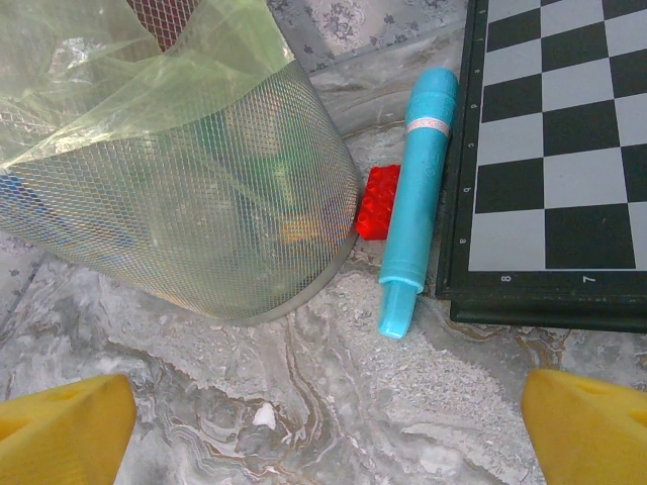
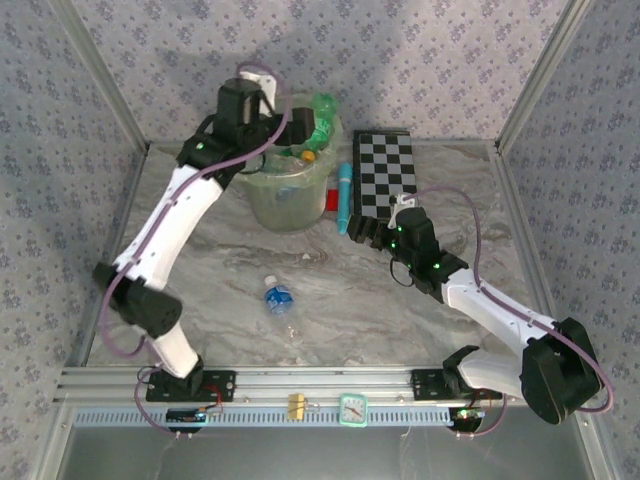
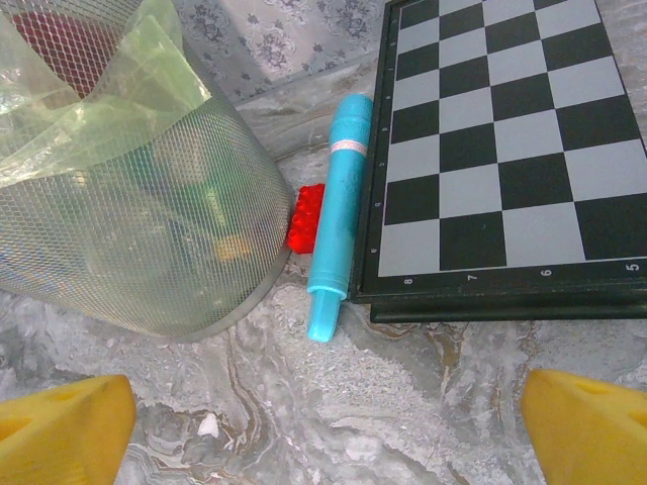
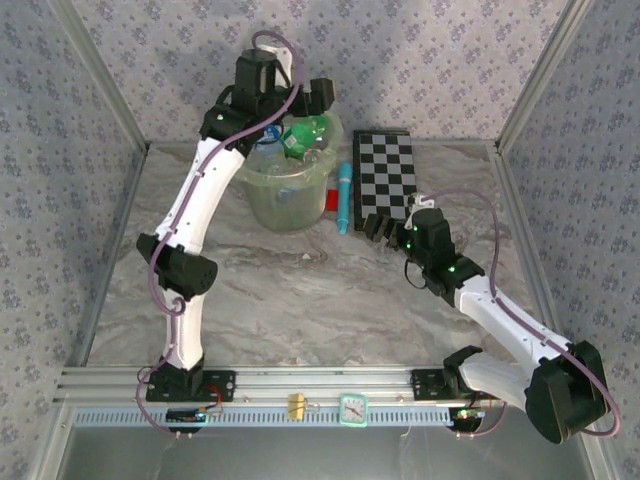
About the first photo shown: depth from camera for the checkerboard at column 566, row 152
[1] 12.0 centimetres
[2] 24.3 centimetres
[2] 24.3 centimetres
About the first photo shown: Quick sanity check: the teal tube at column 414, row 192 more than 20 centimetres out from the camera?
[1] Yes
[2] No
[1] Yes
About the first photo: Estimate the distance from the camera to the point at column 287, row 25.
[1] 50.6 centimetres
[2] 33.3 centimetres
[1] 50.6 centimetres
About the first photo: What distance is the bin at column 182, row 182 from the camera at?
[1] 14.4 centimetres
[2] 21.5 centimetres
[2] 21.5 centimetres
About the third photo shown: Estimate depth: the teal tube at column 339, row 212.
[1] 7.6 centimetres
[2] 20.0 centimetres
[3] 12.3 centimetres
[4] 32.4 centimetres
[4] 32.4 centimetres
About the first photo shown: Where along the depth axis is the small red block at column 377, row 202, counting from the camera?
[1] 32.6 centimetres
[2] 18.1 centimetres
[1] 32.6 centimetres
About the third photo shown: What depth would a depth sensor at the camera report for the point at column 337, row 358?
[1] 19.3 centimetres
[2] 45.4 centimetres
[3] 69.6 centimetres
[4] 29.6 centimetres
[4] 29.6 centimetres
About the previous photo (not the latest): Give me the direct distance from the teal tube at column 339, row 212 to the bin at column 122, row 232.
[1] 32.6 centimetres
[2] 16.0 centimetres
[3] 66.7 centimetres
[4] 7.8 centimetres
[2] 16.0 centimetres
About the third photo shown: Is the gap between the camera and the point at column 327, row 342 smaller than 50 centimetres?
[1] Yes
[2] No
[1] Yes
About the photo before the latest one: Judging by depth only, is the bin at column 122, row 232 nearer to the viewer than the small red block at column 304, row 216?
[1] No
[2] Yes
[2] Yes
